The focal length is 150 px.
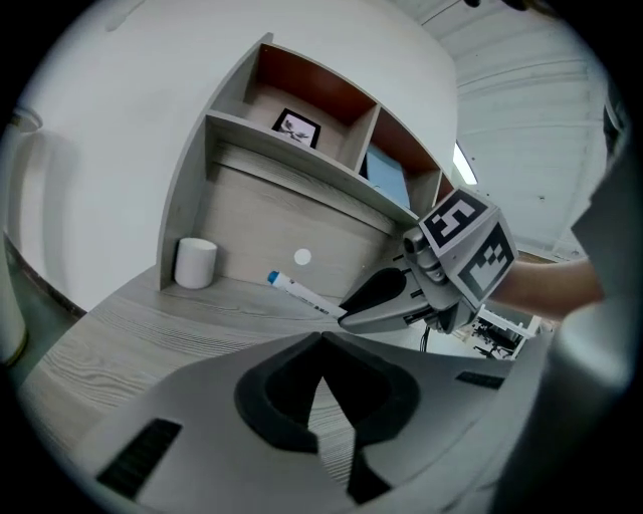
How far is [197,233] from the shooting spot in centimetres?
31.7

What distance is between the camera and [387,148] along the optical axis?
1.349 ft

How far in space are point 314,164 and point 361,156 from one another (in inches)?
3.92

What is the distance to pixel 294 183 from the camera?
361mm

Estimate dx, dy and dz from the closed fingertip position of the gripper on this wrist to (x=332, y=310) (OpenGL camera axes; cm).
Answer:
(0.7, -1.3, -5.6)

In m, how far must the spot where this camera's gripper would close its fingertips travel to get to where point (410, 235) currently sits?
0.116

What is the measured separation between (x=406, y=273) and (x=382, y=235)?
0.407m

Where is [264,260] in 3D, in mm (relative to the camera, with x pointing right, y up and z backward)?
(-150, -21, -403)

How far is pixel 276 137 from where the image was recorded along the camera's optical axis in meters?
0.218

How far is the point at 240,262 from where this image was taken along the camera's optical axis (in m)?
0.379

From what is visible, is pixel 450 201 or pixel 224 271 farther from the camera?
pixel 224 271

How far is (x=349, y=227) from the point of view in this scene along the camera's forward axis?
0.470 meters

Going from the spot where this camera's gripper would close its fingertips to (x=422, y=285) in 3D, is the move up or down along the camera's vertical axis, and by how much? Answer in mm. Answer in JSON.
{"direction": "up", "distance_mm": 23}

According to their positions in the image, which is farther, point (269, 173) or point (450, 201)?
point (269, 173)

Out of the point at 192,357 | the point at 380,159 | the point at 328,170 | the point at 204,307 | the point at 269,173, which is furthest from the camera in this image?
the point at 380,159

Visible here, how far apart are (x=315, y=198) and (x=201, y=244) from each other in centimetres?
30.1

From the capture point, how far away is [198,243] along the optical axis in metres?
0.284

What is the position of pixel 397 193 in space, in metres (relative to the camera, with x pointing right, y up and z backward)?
(0.220, 0.169, -0.384)

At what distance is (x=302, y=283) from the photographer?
464 millimetres

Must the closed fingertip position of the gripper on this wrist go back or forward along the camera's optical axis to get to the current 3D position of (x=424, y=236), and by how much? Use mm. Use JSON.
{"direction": "forward", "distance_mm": 23}

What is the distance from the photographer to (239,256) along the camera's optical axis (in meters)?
0.374

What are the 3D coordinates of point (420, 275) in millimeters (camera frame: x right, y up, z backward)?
(99, -22, -132)

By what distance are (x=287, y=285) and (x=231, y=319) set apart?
0.174 meters

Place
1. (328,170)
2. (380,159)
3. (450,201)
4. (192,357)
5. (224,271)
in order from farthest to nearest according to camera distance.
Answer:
(380,159) > (224,271) > (328,170) > (192,357) > (450,201)

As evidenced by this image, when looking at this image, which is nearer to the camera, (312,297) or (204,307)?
(312,297)

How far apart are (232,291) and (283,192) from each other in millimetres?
277

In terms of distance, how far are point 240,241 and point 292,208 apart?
0.162 metres
